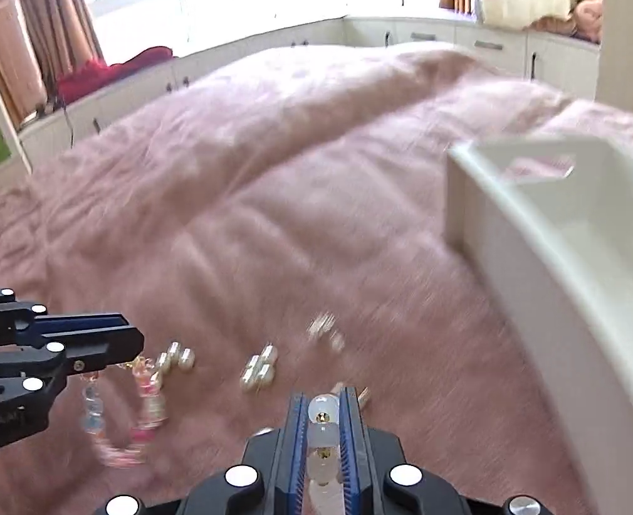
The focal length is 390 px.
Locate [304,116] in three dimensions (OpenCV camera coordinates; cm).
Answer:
(-1.6, -19.6, 50.9)

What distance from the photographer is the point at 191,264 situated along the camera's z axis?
339 millimetres

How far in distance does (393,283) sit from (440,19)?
1.780 m

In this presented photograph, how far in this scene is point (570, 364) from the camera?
17.3 centimetres

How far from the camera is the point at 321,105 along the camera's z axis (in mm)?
527

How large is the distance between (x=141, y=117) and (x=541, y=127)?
3.030 ft

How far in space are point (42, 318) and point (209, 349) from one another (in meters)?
0.145

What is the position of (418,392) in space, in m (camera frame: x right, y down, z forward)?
(0.065, 0.085, 0.229)

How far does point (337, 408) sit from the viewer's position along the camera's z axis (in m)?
0.112

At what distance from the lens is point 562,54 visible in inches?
45.86

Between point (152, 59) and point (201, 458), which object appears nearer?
point (201, 458)

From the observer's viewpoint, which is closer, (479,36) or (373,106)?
(373,106)

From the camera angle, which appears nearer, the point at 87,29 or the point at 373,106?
the point at 373,106

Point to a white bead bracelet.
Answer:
(322,436)

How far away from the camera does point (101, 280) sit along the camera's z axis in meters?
0.341

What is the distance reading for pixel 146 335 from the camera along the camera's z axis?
28.6 centimetres

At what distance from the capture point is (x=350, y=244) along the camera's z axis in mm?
334

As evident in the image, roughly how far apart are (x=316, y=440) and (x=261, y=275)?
8.76 inches
